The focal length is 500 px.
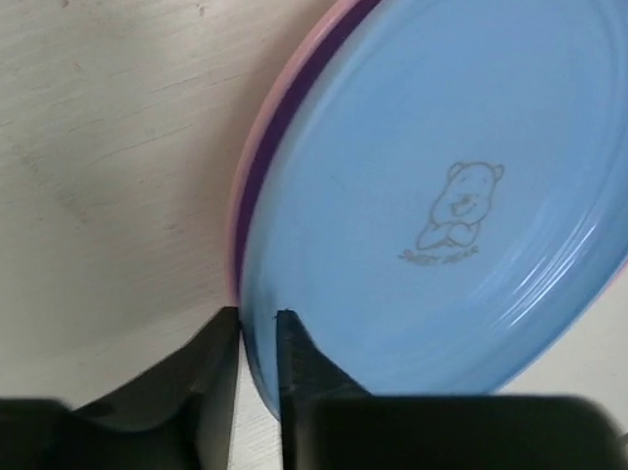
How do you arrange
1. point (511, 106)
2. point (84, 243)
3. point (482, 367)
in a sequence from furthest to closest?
point (482, 367)
point (511, 106)
point (84, 243)

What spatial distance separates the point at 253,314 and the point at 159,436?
0.333ft

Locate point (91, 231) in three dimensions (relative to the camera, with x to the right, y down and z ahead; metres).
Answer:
(-0.071, -0.001, 0.152)

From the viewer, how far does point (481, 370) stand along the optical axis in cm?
23.8

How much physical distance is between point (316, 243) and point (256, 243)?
26 millimetres

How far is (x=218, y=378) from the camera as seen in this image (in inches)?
3.85

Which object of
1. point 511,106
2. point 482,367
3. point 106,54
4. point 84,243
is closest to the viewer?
point 106,54

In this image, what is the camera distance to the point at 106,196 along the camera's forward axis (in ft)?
0.487

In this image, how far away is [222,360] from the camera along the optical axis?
10.2 cm

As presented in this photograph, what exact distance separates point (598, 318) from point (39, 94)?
1.043 feet

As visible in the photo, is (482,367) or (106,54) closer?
(106,54)

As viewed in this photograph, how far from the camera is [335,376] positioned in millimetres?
90

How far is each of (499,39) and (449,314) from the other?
113 millimetres

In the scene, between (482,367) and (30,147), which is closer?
(30,147)

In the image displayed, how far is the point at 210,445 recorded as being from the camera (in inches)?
3.44

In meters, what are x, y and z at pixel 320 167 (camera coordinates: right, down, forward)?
(0.002, -0.021, 0.156)

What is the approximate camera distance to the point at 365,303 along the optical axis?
19.5cm

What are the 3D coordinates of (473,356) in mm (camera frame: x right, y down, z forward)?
(75, 57, 234)

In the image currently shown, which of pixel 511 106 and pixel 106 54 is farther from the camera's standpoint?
pixel 511 106

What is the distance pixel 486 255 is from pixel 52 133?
16.8cm

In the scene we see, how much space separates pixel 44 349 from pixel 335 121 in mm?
128

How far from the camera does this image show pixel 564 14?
164 mm

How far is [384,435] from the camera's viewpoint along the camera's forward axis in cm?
3.2
